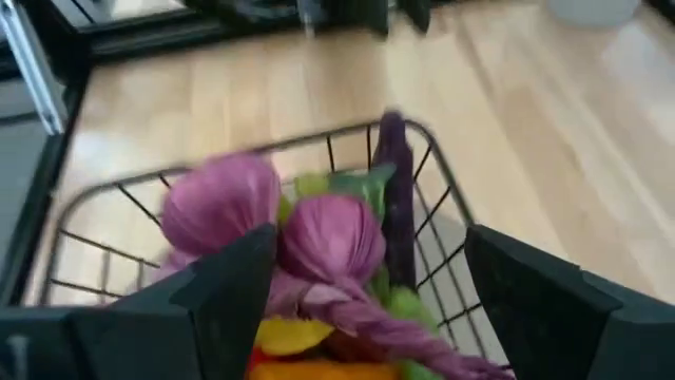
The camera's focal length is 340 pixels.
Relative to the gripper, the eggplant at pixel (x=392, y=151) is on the right.
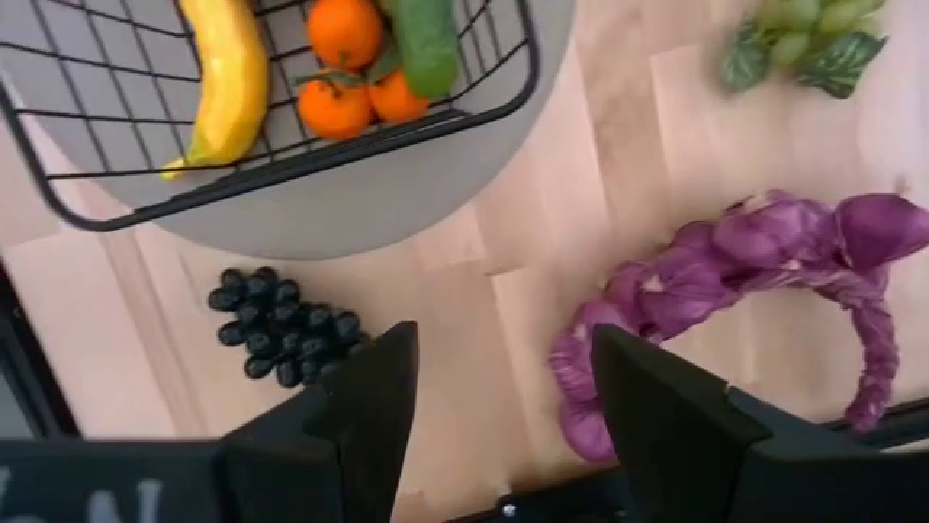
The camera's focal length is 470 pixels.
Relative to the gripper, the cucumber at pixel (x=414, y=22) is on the left.
